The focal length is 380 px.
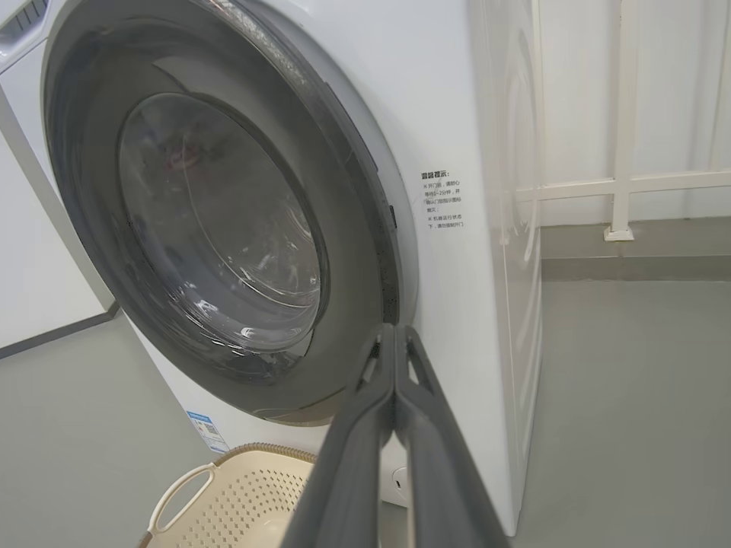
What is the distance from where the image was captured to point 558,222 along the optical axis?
0.988 metres

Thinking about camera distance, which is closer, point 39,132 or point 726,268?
point 39,132

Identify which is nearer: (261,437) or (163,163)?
(163,163)

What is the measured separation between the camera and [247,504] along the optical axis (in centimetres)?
56.8

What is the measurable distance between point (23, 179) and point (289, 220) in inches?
58.13

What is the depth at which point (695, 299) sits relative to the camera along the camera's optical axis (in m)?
0.810

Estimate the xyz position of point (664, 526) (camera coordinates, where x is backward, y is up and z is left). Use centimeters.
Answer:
(-43.3, -31.4, -37.1)

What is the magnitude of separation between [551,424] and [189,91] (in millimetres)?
679

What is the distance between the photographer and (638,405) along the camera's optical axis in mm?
602

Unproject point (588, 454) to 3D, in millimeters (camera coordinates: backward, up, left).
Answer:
(-546, -274, -338)

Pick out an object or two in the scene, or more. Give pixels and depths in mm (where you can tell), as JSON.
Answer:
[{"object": "glass", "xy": [222, 220]}, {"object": "washing machine door", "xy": [351, 227], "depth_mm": 281}]

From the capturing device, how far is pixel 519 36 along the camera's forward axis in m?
0.366

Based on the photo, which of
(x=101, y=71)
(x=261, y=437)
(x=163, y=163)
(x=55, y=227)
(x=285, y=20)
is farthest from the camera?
(x=55, y=227)

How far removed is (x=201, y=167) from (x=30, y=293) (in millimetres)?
1434

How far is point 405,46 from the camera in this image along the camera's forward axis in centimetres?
24.3

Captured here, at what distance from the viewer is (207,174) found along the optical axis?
44.0 centimetres

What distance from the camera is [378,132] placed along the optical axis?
28.3 cm

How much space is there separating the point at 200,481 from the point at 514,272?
52.0 cm
